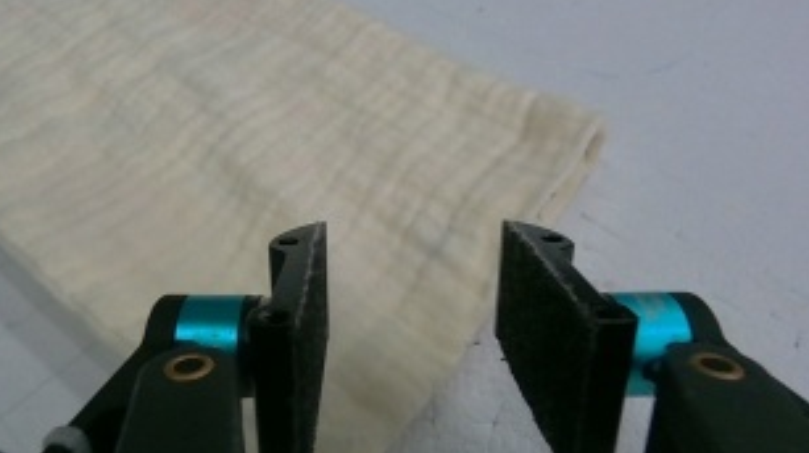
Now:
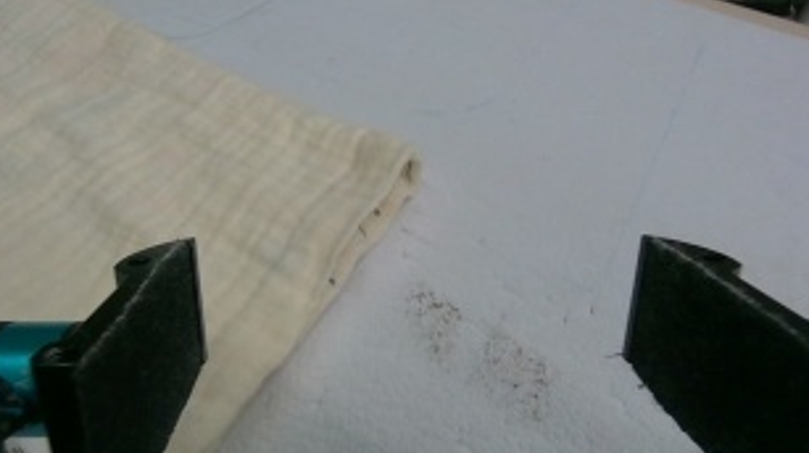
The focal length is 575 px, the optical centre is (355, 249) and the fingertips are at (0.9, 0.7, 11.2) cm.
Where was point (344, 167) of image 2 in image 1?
[512, 137]
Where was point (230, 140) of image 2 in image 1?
[376, 98]
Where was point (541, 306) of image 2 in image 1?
[764, 324]
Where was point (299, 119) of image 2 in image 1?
[455, 77]
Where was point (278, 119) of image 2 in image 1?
[431, 75]
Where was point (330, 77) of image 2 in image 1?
[484, 29]
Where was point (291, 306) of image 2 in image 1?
[457, 305]
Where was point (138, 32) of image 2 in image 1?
out of view
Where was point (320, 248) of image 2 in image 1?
[490, 234]
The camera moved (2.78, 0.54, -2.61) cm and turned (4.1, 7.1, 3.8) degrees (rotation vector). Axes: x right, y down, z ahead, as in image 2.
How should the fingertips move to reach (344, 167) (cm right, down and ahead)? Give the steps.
Same point in image 1: (512, 137)
Lens distortion: small
Without the rotation = (512, 137) rotated by (-4.1, -7.1, -3.8) degrees = (430, 174)
Shift in x = 430 - 344 = 86 px
Pixels from centre = 430 - 355 = 75 px
Depth = (focal length · move right - pixels from centre · move ahead) / shift = (575 · 2.78 - 75 · (-2.61)) / 86 = (1598.5 - (-195.75)) / 86 = 1794.25 / 86 = 20.9 cm
Right of the camera = (x - centre x) · depth / focal length = (344 - 355) · 20.9 / 575 = -0.4 cm
Down from the camera = (y - centre y) · depth / focal length = (167 - 249) · 20.9 / 575 = -3.0 cm
From the fingertips = (right, down, depth) - fingertips = (-0.4, -3.0, 20.9) - (0.9, 0.7, 11.2) = (-1.3, -3.7, 9.7) cm
Would the fingertips close on that exact spot? no
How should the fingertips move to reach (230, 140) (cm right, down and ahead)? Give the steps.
Same point in image 1: (376, 98)
Lens distortion: small
Without the rotation = (376, 98) rotated by (-4.1, -7.1, -3.8) degrees = (296, 142)
Shift in x = 296 - 230 = 66 px
Pixels from centre = 296 - 355 = -59 px
Depth = (focal length · move right - pixels from centre · move ahead) / shift = (575 · 2.78 - (-59) · (-2.61)) / 66 = (1598.5 - 153.99) / 66 = 1444.51 / 66 = 21.9 cm
Right of the camera = (x - centre x) · depth / focal length = (230 - 355) · 21.9 / 575 = -4.8 cm
Down from the camera = (y - centre y) · depth / focal length = (140 - 249) · 21.9 / 575 = -4.2 cm
From the fingertips = (right, down, depth) - fingertips = (-4.8, -4.2, 21.9) - (0.9, 0.7, 11.2) = (-5.7, -4.9, 10.7) cm
Would the fingertips close on that exact spot? no
